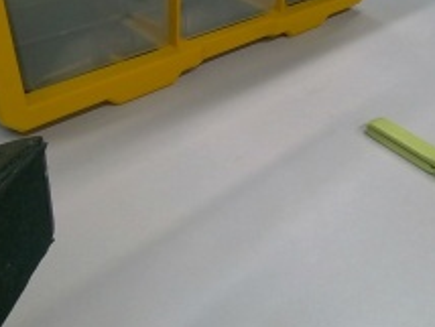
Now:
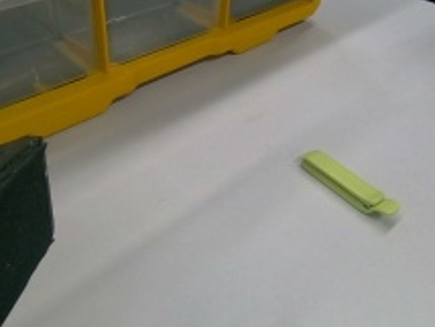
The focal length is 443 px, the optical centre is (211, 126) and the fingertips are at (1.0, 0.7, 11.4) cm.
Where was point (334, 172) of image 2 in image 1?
[400, 136]
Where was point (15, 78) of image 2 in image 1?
[96, 47]
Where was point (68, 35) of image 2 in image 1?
[136, 13]
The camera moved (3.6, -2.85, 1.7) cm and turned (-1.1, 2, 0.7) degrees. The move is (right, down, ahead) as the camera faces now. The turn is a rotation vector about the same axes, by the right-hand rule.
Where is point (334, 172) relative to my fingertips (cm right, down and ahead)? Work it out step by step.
Same point in image 1: (400, 136)
Lens distortion: small
Without the rotation = (400, 136) rotated by (1.1, -2, -0.7) degrees = (382, 125)
Parallax in x = 382 - 334 = 48 px
Pixels from centre = 382 - 211 = 171 px
Depth = (focal length * move right - pixels from centre * move ahead) / parallax = (443 * 3.6 - 171 * 1.7) / 48 = (1594.8 - 290.7) / 48 = 1304.1 / 48 = 27.2 cm
Right of the camera = (x - centre x) * depth / focal length = (334 - 211) * 27.2 / 443 = 7.6 cm
Down from the camera = (y - centre y) * depth / focal length = (172 - 126) * 27.2 / 443 = 2.8 cm
From the fingertips = (right, down, depth) - fingertips = (7.6, 2.8, 27.2) - (1.0, 0.7, 11.4) = (6.6, 2.1, 15.8) cm
Between the fingers? no
